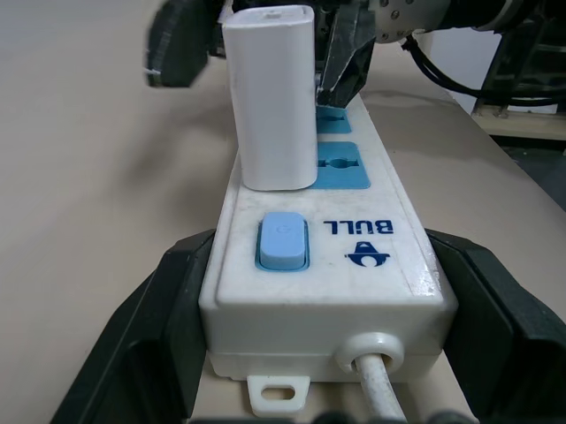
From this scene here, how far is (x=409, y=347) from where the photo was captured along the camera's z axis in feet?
0.270

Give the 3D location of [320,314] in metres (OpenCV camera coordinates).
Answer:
(0.008, 0.022, 0.076)

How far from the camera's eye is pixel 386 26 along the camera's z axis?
223 mm

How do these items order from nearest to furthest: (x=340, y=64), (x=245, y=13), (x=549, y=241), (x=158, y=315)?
(x=158, y=315) → (x=245, y=13) → (x=340, y=64) → (x=549, y=241)

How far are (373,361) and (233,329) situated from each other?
33 millimetres

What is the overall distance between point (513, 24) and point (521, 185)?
0.394ft

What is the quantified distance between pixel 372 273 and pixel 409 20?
0.207 meters

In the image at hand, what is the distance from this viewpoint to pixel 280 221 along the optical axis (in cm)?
8.9

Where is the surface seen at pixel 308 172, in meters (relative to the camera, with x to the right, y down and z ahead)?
(0.007, -0.012, 0.102)

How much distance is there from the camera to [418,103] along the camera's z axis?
0.926ft

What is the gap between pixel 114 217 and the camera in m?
0.145

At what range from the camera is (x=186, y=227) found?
14.4 centimetres

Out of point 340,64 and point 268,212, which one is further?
point 340,64

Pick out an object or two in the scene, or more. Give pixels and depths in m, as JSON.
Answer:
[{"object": "small white rounded plastic charger", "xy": [270, 98], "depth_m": 0.086}]

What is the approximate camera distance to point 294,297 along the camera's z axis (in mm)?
75

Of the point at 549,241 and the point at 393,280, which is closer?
the point at 393,280

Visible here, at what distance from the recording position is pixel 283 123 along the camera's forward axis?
91mm

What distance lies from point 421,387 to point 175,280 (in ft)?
0.241
